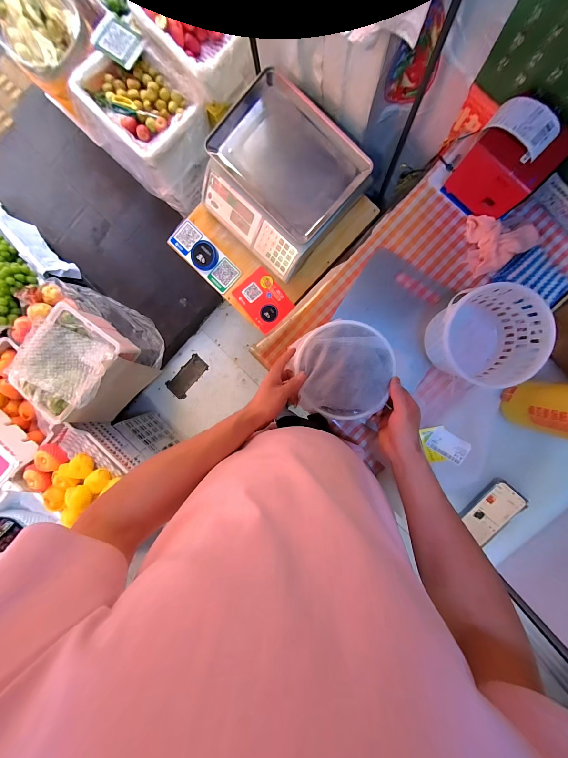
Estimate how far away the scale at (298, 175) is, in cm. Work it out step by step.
Opposite edges: (327, 115), (228, 230)
True size ≈ 37.5 cm
Size in pixels = √((327 - 228)² + (230 - 115)²) = 152 px
Focal length ≈ 270 px
Distance from the camera = focal length × true size / size in pixels = 270 × 37.5 / 152 = 66.6 cm
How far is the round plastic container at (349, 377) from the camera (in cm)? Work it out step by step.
Opposite edges: (289, 367), (396, 367)
True size ≈ 18.7 cm
Size in pixels = 396 - 289 = 107 px
Distance from the camera = focal length × true size / size in pixels = 270 × 18.7 / 107 = 47.2 cm
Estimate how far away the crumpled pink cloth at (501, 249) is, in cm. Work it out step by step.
Opposite edges: (464, 236), (539, 236)
True size ≈ 15.0 cm
Size in pixels = 539 - 464 = 75 px
Distance from the camera = focal length × true size / size in pixels = 270 × 15.0 / 75 = 54.0 cm
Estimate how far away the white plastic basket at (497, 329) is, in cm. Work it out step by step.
Opposite edges: (423, 337), (555, 337)
True size ≈ 25.1 cm
Size in pixels = 555 - 423 = 132 px
Distance from the camera = focal length × true size / size in pixels = 270 × 25.1 / 132 = 51.3 cm
